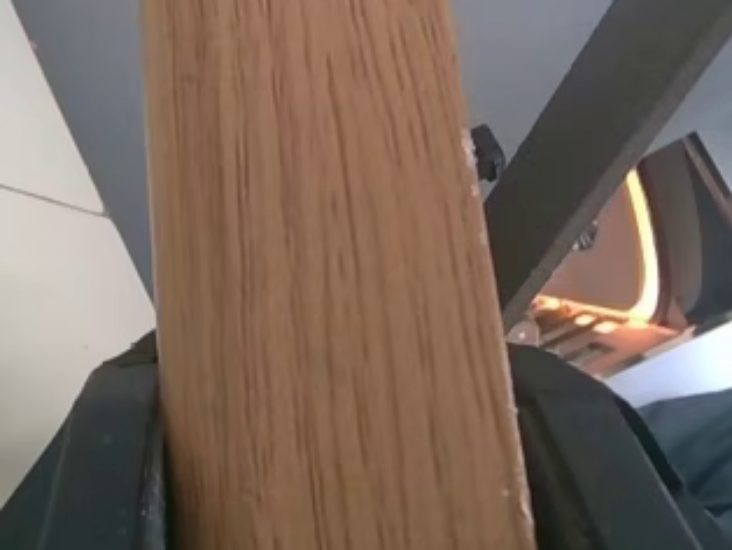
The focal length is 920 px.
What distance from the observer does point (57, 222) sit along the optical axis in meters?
0.56

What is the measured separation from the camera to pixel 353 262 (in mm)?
76

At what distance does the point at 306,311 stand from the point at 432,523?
0.062ft

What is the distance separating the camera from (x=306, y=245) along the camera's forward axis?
0.249ft

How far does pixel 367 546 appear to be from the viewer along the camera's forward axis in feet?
0.22

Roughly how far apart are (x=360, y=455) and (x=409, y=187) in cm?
2.3

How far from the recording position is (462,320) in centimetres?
7.4

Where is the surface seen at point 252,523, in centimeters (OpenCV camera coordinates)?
(-0.9, 1.9, 6.8)

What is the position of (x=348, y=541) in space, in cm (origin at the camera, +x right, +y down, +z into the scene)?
(-0.1, 2.0, 6.8)

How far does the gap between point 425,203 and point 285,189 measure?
12 millimetres

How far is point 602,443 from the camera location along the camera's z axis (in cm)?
7.2

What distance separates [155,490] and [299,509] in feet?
0.04

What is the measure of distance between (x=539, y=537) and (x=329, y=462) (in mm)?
17

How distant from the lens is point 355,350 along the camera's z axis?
0.07 m

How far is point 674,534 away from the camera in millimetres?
64

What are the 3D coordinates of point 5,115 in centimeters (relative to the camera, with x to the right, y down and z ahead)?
(-22.9, -10.2, 56.1)

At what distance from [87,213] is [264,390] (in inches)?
23.36

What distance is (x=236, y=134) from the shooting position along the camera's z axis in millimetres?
80
